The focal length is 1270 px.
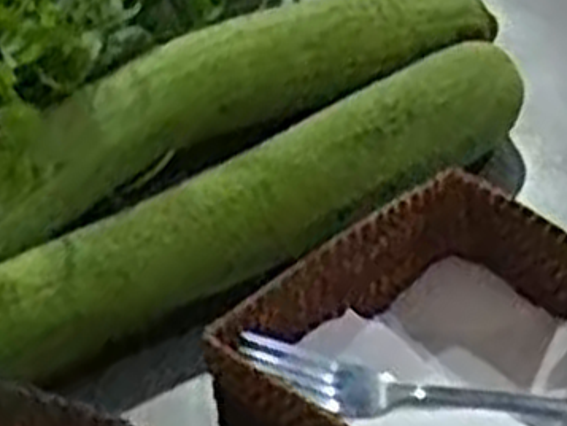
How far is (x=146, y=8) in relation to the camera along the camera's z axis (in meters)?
0.72

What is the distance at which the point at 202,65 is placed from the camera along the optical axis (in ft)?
2.21

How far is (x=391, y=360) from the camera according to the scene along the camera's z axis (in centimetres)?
53.5

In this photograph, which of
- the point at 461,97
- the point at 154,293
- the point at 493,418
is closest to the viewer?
the point at 493,418

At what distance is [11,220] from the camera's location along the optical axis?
23.59 inches

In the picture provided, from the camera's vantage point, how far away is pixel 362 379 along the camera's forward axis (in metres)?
0.53

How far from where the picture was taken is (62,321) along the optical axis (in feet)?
1.82

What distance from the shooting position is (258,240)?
0.59m

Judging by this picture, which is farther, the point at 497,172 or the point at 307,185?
the point at 497,172

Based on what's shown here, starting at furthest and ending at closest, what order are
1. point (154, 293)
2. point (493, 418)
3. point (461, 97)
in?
point (461, 97), point (154, 293), point (493, 418)

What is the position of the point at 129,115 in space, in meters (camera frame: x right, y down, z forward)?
(-0.075, -0.048, 0.650)

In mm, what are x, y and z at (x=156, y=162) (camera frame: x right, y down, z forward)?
(-64, -26, 670)

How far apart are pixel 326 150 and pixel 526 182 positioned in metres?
0.14

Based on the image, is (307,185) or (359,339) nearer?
(359,339)

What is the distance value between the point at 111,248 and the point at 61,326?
0.135 feet

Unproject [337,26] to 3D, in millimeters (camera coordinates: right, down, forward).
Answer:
(30, -101, 695)

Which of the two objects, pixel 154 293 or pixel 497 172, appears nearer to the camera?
pixel 154 293

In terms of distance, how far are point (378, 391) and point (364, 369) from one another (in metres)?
0.01

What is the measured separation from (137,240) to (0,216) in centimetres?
6.4

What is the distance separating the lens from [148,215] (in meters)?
0.58

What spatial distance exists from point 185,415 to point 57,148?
14.6cm

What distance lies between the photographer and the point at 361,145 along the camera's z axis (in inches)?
24.50

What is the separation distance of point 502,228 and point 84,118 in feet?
0.69
